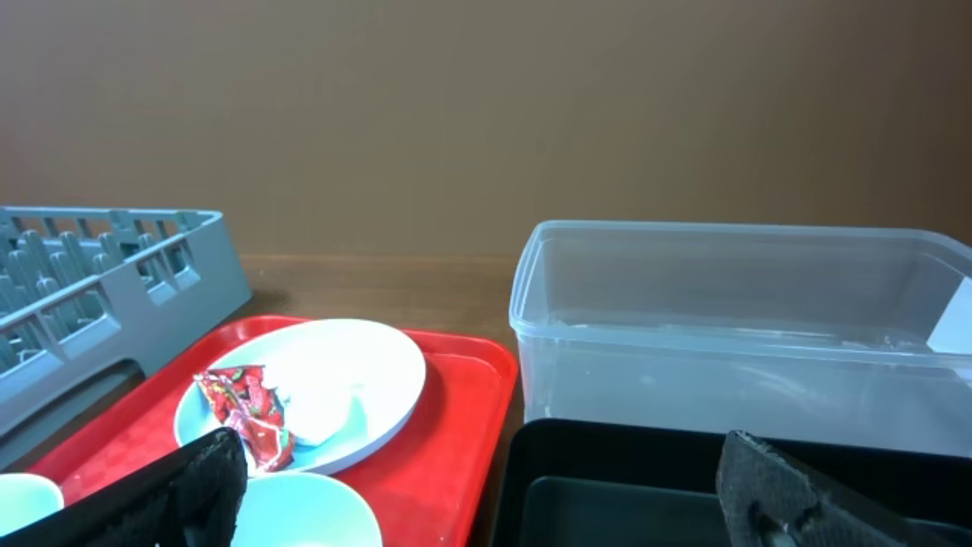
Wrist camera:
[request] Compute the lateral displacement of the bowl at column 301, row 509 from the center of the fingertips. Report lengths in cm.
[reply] Left: 9.7 centimetres
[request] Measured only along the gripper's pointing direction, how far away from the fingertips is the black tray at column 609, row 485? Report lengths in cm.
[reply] 15.3 centimetres
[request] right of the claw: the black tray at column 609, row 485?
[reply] Yes
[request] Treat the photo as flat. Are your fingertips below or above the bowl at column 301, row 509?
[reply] Above
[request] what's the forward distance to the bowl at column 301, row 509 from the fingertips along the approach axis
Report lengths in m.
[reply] 0.113 metres
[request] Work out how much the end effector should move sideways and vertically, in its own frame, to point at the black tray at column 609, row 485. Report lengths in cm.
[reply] Right: 7.9 centimetres, down: 17.7 centimetres
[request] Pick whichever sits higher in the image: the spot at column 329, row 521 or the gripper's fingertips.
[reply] The gripper's fingertips
